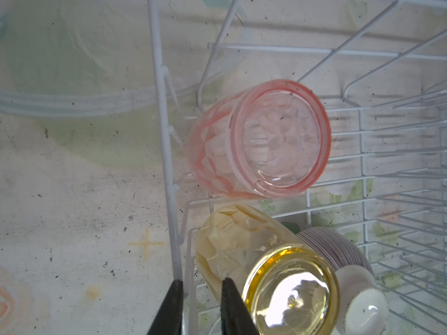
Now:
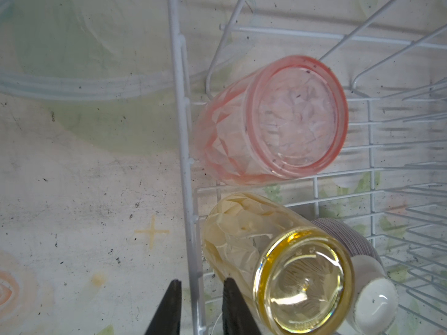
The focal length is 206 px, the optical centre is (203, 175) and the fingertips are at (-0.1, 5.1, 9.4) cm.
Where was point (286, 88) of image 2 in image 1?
[270, 110]
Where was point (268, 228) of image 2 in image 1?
[256, 245]
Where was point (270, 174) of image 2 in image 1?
[256, 193]
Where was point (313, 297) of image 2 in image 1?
[301, 312]
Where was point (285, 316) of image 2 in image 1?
[272, 331]
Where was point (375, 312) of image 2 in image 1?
[365, 323]
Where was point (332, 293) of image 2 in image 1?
[319, 308]
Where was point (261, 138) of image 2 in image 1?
[245, 160]
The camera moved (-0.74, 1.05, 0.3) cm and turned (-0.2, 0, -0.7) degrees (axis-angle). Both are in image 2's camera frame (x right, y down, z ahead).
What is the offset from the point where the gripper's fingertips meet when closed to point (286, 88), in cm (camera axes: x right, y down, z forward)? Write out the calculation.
Same point in image 1: (270, 110)
Lens distortion: small
Without the rotation = (270, 110) rotated by (0.2, 0, 0.7) degrees = (271, 110)
Parallax in y = 110 − 88 = 22 px
Pixels from centre = 110 − 175 = -65 px
Depth = (focal length × move down − pixels from centre × move ahead) / parallax = (206 × 1.05 − (-65) × 0.3) / 22 = (216.3 − (-19.5)) / 22 = 235.8 / 22 = 10.7 cm
Right of the camera ≈ 4.3 cm
Down from the camera ≈ -4.2 cm
From the fingertips = (right, down, depth) − fingertips = (4.3, -4.2, 10.7) − (-0.1, 5.1, 9.4) = (4.4, -9.3, 1.3) cm
Between the fingers? no
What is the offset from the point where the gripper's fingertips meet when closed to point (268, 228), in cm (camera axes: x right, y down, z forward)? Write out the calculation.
Same point in image 1: (256, 245)
Lens distortion: small, but non-square pixels can throw off triangulation
Estimated depth ≈ 12.6 cm
Right of the camera = (x − centre x) × depth / focal length = (268 − 203) × 12.6 / 206 = 4.0 cm
Down from the camera = (y − centre y) × depth / focal length = (228 − 175) × 12.6 / 206 = 3.2 cm
From the fingertips = (right, down, depth) − fingertips = (4.0, 3.2, 12.6) − (-0.1, 5.1, 9.4) = (4.1, -1.9, 3.2) cm
Between the fingers? no
